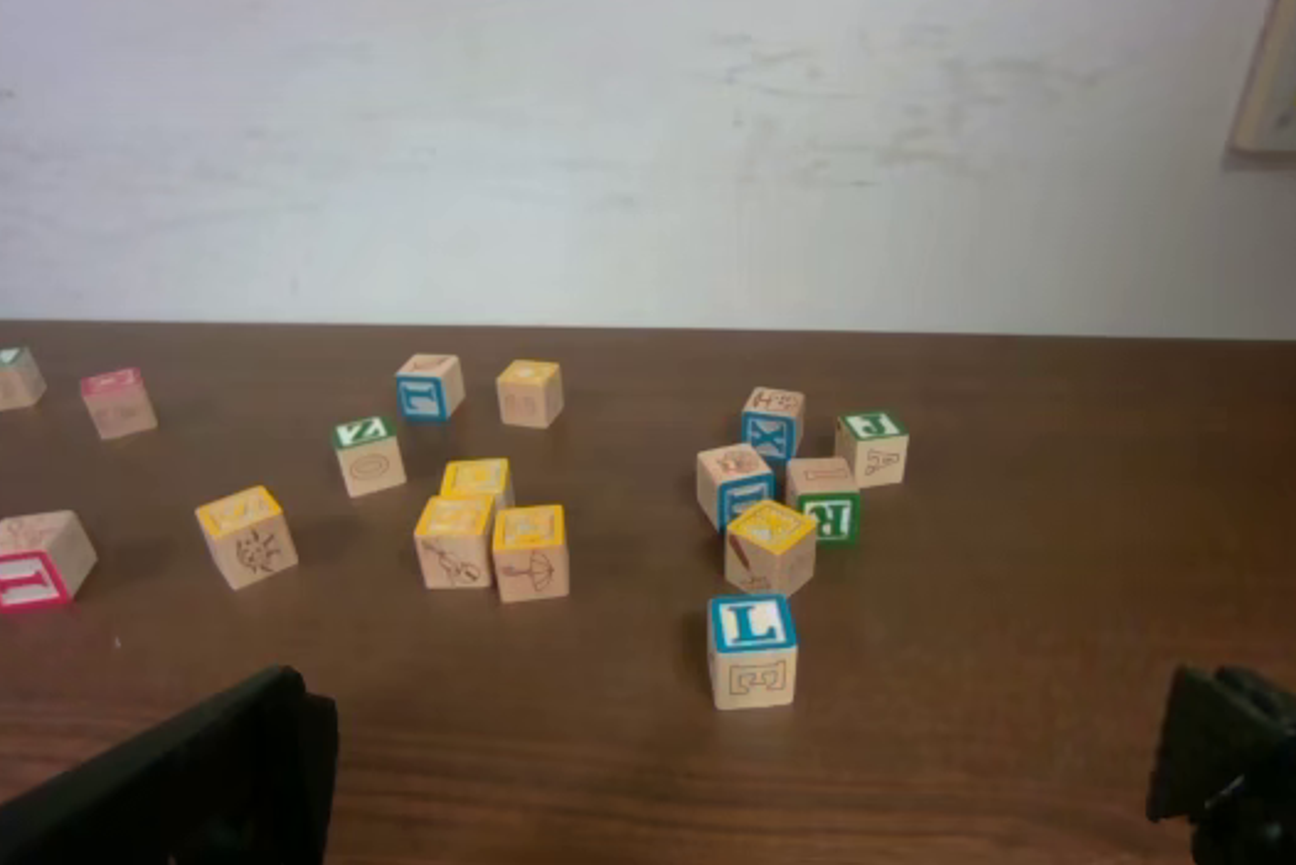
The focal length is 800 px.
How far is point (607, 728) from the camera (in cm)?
30.0
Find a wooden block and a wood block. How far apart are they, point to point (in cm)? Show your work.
Wooden block: at (245, 526), depth: about 36.1 cm
Wood block: at (457, 516), depth: about 36.6 cm
Difference in the image plane: about 9.6 cm
Depth difference = 36.6 - 36.1 = 0.5 cm
Straight-line distance = sqrt(difference in the image plane^2 + depth difference^2) = sqrt(9.6^2 + 0.5^2) = 9.6 cm
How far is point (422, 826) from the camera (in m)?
0.264
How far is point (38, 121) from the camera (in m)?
0.573
